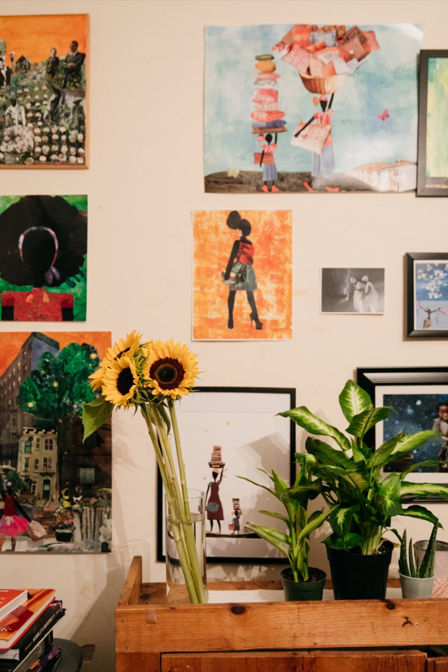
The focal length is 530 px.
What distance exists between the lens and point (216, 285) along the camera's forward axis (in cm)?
123

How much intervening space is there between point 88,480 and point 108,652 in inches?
15.8

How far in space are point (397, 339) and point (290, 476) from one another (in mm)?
408

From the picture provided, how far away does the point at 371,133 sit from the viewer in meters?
1.23

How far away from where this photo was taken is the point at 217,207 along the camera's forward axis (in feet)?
4.05

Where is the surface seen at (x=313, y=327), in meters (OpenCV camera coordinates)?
(0.21, -0.02, 1.24)

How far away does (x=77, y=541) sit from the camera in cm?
123

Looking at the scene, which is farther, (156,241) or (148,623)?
(156,241)

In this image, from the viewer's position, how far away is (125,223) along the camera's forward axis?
124cm

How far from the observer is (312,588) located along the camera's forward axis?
1004 mm

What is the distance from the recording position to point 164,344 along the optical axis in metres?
1.07

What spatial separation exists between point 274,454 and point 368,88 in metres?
0.88

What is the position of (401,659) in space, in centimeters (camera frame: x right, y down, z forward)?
(30, 55, 89)

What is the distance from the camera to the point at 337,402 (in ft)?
4.05

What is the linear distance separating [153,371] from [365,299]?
1.80 ft

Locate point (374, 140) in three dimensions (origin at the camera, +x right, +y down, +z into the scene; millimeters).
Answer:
(350, -456, 1228)

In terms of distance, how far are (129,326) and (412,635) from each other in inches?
33.0

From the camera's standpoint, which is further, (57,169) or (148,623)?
(57,169)

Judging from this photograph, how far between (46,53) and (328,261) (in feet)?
2.68

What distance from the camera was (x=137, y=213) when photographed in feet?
4.08

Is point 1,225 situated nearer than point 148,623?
No
